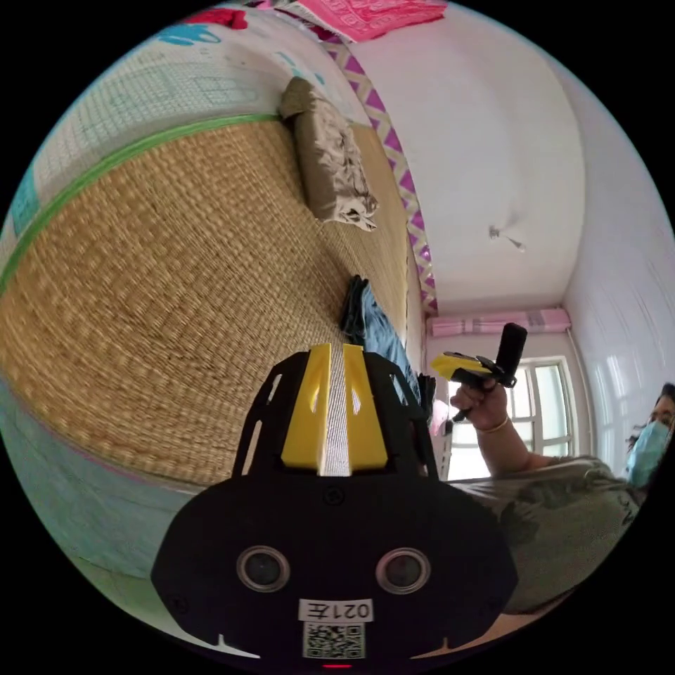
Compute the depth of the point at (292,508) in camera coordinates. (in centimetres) 4.3 cm
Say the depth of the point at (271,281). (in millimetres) 250 mm
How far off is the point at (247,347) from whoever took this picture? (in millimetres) 211 mm
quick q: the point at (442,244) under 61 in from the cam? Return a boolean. False
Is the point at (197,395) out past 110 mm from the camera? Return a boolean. True
